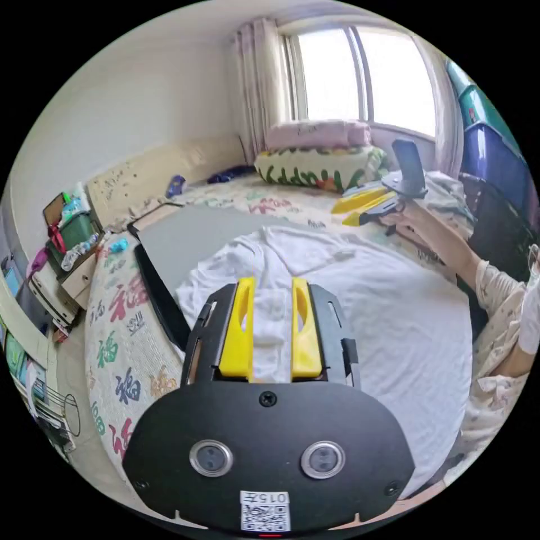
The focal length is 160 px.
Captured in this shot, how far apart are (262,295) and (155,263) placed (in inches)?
25.38

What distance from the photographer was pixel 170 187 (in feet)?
6.904

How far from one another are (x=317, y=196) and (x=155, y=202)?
220.6cm

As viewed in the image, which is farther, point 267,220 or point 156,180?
point 156,180

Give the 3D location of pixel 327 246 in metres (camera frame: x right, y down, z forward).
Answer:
(0.223, -0.120, 0.618)

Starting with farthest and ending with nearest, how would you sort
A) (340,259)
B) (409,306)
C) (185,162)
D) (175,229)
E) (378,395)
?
(185,162), (175,229), (340,259), (409,306), (378,395)

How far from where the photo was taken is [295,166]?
56.02 inches

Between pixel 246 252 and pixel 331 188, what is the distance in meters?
1.232

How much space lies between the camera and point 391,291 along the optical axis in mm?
426

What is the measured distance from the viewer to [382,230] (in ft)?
2.457

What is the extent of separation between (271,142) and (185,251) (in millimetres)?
1914

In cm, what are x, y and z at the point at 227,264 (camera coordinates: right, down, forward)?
(-17.6, -4.2, 60.0)

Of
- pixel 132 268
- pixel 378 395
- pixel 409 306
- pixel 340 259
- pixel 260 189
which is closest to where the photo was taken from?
pixel 378 395

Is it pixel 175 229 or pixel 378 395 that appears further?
pixel 175 229

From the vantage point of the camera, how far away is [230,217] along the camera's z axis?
3.275 ft

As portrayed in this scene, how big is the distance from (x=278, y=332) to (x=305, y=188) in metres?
1.538

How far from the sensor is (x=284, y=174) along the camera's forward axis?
1.550 m

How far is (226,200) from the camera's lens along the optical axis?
1.390 m

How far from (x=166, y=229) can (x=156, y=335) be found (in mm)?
978

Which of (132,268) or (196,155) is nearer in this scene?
(132,268)

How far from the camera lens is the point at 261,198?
129.0 cm

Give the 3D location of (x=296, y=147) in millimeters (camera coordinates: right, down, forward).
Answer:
(274, -1452, 1439)

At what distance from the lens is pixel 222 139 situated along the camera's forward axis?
7.731 feet
